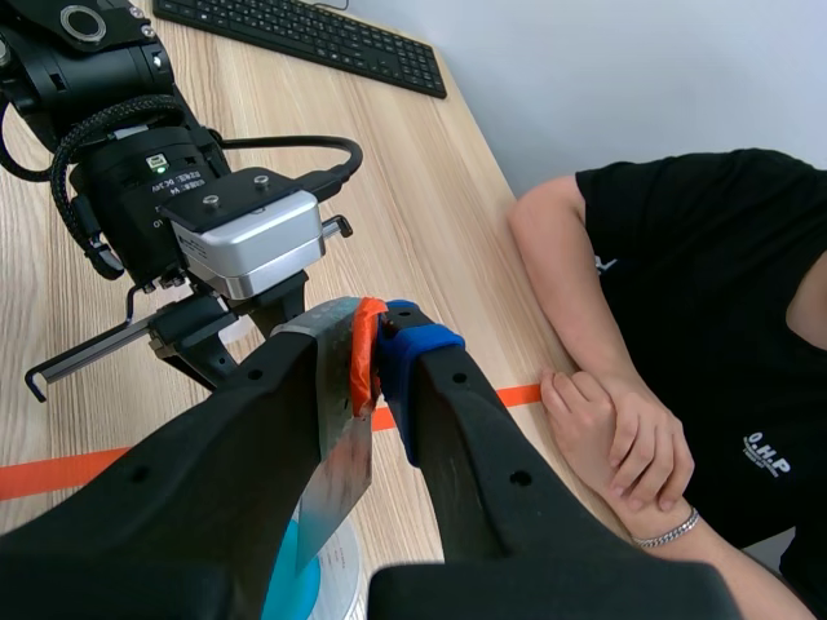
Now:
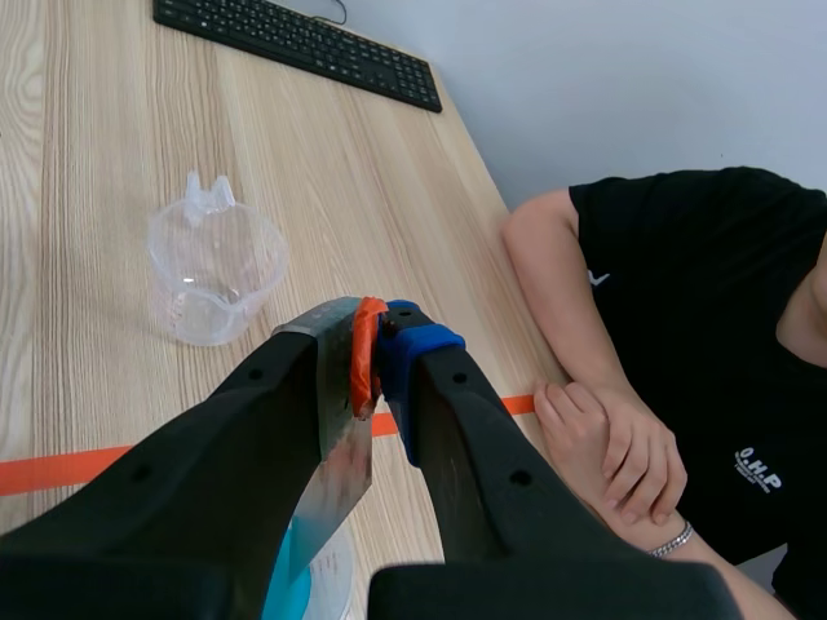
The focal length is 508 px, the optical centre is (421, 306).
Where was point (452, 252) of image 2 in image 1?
[458, 242]
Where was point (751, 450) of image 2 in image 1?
[760, 435]
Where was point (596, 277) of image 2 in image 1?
[604, 262]
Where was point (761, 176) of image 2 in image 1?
[773, 157]
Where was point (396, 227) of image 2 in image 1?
[401, 219]
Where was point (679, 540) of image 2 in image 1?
[685, 526]
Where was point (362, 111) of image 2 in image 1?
[365, 100]
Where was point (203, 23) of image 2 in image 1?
[203, 16]
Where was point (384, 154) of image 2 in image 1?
[388, 143]
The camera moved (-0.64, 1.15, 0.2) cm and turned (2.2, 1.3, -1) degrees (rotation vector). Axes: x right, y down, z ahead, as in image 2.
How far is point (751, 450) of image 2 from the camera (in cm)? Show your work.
Same point in image 1: (760, 435)
Lens distortion: small
Without the rotation = (760, 435) rotated by (-2.2, -1.3, 1) degrees = (745, 460)
Shift in y = 460 − 450 = 10 px
Pixels from centre = 460 − 306 = 154 px
Depth = (focal length × move down − pixels from centre × move ahead) ÷ shift = (508 × 1.15 − 154 × 0.2) ÷ 10 = (584.2 − 30.8) ÷ 10 = 553.4 ÷ 10 = 55.3 cm
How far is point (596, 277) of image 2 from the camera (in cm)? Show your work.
Same point in image 1: (604, 262)
Lens distortion: small
Without the rotation = (604, 262) rotated by (-2.2, -1.3, 1) degrees = (591, 285)
Shift in y = 285 − 277 = 8 px, too small to triangulate
Depth ≈ 68.4 cm
